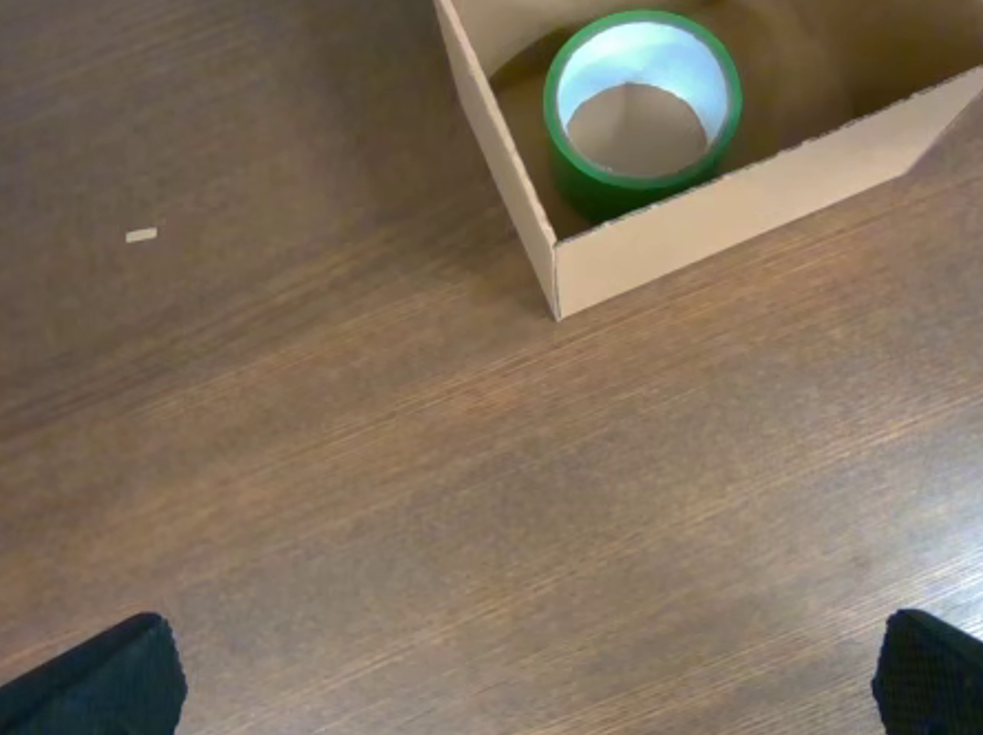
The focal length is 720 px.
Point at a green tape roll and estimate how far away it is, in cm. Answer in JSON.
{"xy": [641, 47], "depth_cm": 34.6}
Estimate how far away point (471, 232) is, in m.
0.373
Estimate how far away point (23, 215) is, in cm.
38.9
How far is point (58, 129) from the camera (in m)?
0.397
